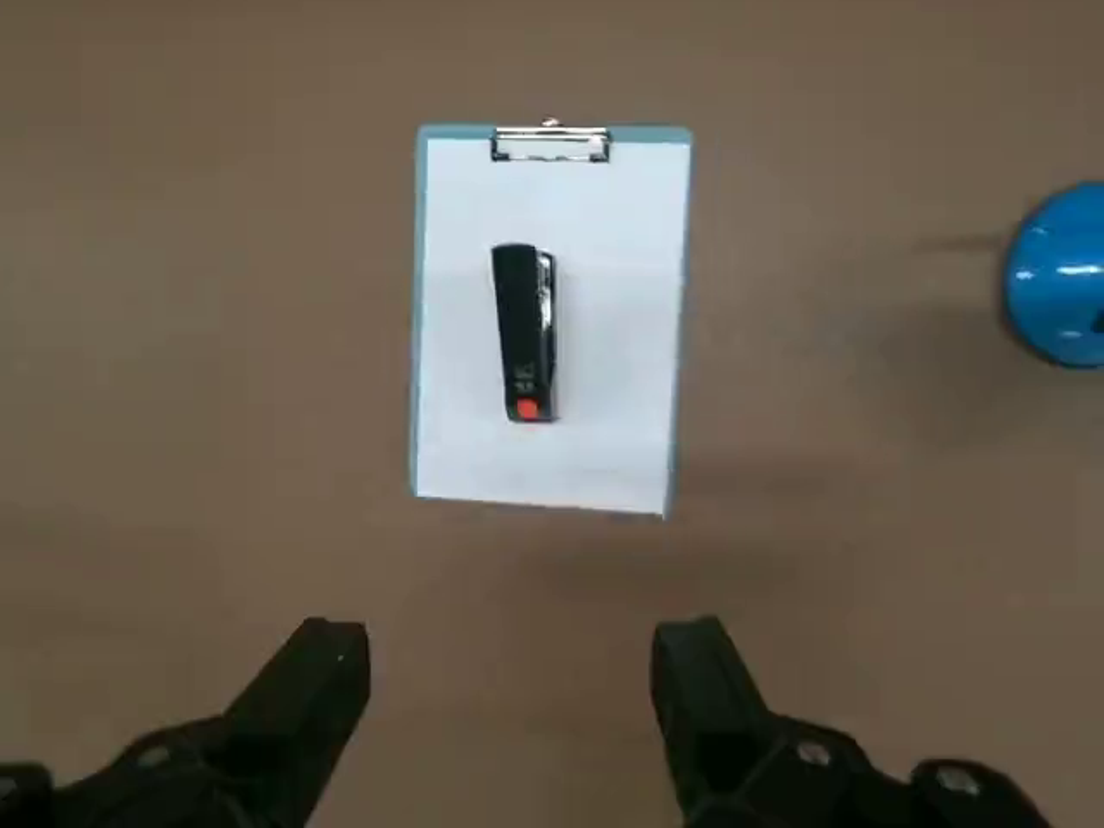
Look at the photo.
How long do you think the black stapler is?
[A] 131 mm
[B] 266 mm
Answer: A
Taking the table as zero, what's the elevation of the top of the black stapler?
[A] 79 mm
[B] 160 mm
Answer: A
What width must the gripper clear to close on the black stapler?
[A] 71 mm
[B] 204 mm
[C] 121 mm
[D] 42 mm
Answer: D
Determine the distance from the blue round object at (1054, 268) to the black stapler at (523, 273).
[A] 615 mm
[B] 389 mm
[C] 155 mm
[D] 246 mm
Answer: B
